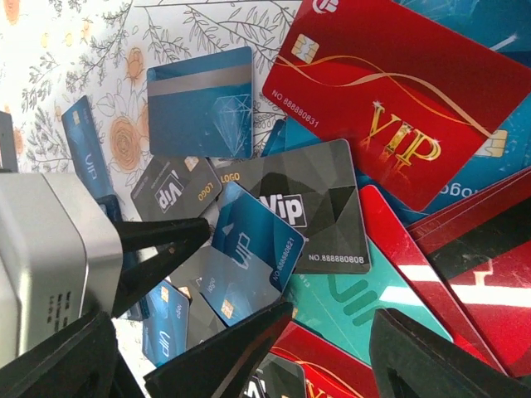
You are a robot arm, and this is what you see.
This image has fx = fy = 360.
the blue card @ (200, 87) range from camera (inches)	7.7
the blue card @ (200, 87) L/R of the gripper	left
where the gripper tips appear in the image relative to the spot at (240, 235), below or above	below
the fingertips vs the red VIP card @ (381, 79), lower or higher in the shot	lower
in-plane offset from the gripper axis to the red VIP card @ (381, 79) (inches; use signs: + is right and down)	+1.9, -2.2
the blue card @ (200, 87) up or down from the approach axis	up
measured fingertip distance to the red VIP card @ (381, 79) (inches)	3.9
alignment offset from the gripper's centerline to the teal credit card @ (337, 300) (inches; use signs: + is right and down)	+1.6, +1.4
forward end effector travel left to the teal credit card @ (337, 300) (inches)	2.1
